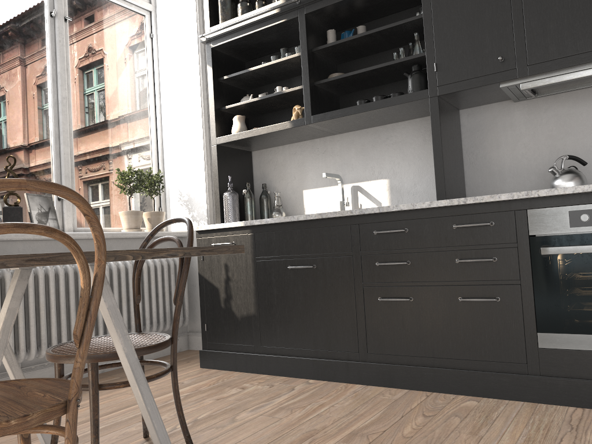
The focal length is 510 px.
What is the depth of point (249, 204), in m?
3.629
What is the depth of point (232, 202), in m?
3.555
